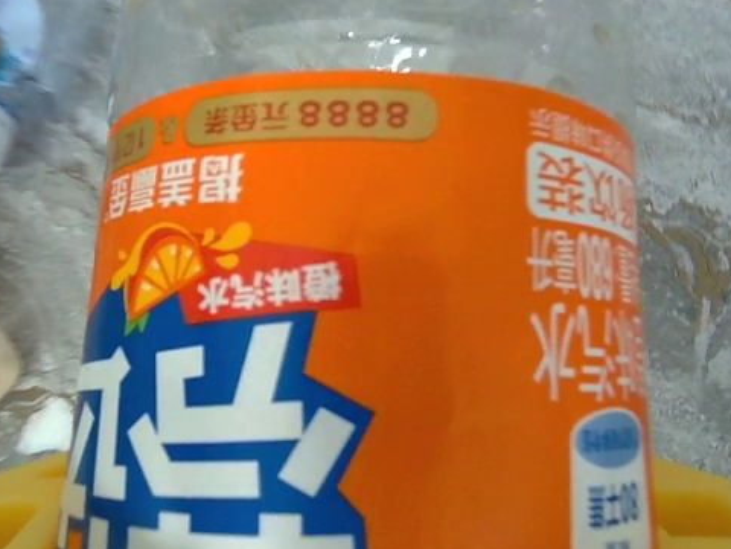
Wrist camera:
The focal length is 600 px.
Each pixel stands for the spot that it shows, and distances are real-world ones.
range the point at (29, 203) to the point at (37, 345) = 2.1in
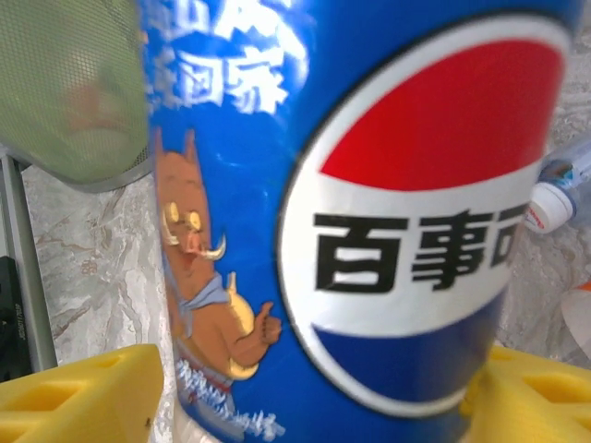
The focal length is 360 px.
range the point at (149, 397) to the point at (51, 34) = 12.4in
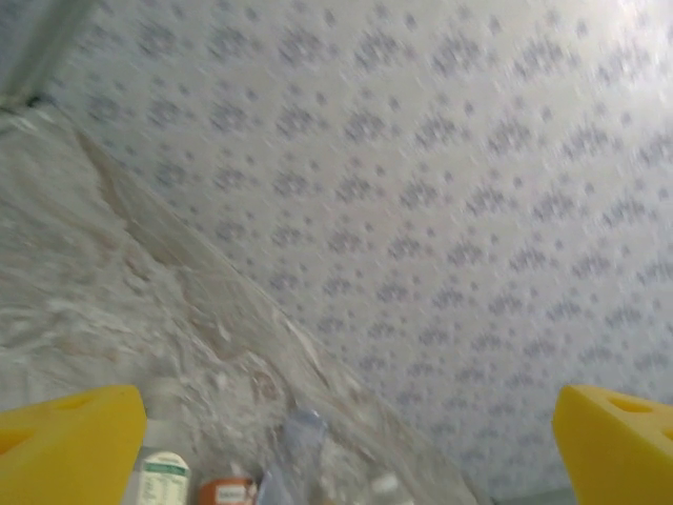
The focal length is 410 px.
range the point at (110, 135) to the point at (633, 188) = 26.9in
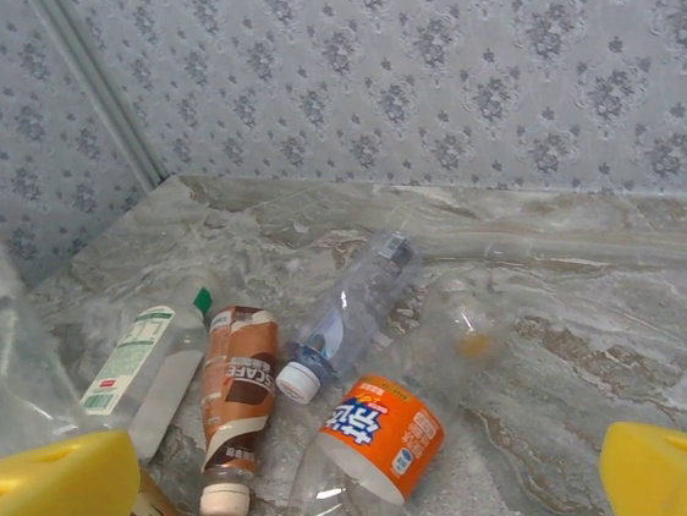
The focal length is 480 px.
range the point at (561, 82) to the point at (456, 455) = 14.5in
